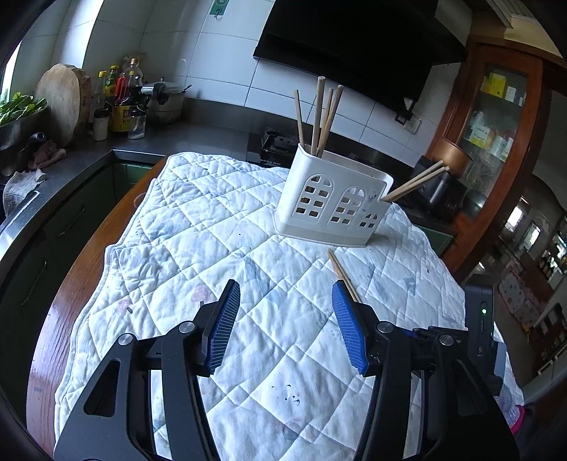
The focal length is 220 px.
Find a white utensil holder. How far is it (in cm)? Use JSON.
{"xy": [329, 202], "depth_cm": 33.2}
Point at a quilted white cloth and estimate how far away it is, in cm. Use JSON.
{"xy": [286, 394], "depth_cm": 16.2}
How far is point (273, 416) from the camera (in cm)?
14.1
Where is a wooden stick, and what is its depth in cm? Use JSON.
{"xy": [314, 144], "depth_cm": 27.2}
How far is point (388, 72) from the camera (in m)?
0.798
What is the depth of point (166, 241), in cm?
27.0
